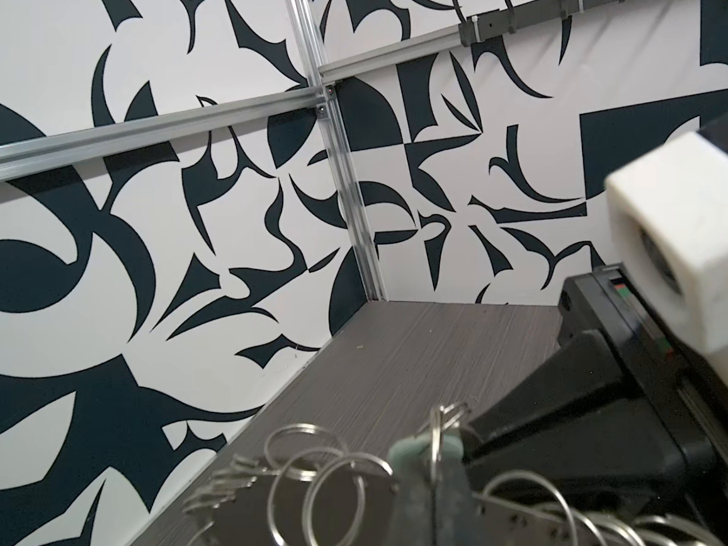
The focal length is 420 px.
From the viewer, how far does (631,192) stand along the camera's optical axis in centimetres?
8.0

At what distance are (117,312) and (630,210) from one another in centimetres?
61.3

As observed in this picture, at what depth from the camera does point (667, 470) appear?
0.105 meters

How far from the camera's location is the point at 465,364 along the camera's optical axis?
641mm

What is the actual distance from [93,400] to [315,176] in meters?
0.489

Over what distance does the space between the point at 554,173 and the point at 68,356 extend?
711mm

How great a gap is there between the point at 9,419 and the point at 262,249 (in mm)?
362

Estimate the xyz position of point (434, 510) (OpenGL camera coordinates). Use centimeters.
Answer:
(1.3, -4.0, -7.8)

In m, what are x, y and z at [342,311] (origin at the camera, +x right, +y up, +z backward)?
(-0.036, -0.073, -0.919)

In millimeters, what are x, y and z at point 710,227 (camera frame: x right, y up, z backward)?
(62, 8, -66)

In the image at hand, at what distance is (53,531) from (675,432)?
62.3 centimetres

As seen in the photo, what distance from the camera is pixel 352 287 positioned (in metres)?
0.947

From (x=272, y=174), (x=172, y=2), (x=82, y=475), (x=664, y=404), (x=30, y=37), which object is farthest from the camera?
(x=272, y=174)

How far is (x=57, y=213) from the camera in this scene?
527 millimetres

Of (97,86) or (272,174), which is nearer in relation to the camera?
(97,86)

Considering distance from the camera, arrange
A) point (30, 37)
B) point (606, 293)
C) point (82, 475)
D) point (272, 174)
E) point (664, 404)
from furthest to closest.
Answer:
point (272, 174)
point (82, 475)
point (30, 37)
point (606, 293)
point (664, 404)

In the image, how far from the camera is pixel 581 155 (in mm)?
641

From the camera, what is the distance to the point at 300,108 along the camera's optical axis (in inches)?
31.36

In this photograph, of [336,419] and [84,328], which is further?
[336,419]

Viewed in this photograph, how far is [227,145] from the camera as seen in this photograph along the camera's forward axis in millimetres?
696

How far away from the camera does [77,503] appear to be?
0.545 m

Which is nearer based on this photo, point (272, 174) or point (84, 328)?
point (84, 328)

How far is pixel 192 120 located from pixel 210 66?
10.8 cm
